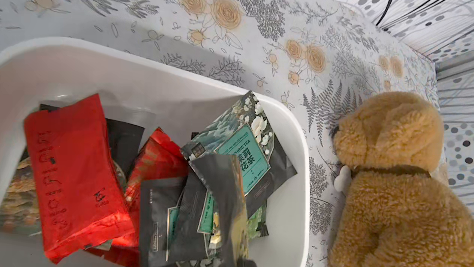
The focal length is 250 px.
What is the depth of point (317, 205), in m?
0.33
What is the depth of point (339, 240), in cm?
31.2
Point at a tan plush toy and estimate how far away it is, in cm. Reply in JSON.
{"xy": [412, 244], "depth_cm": 25.6}
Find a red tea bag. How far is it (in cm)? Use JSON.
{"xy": [82, 206], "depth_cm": 17.0}
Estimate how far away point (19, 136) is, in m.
0.18
